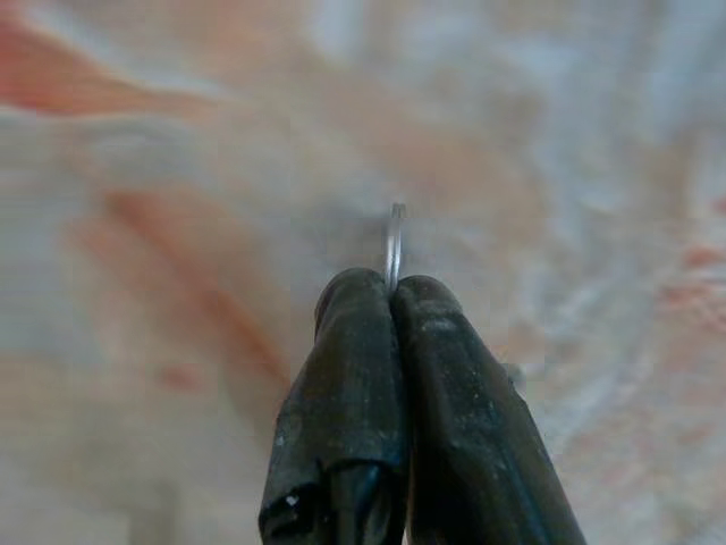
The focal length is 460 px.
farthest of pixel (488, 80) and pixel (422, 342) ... pixel (488, 80)
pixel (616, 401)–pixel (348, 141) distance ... 18.1 centimeters
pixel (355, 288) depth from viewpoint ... 8.4 centimeters
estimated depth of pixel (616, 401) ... 21.4 centimeters
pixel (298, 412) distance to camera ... 6.0 centimeters
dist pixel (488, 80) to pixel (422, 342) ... 9.6 centimeters
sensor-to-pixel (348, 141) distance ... 12.3 centimeters
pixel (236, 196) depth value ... 11.8 centimeters
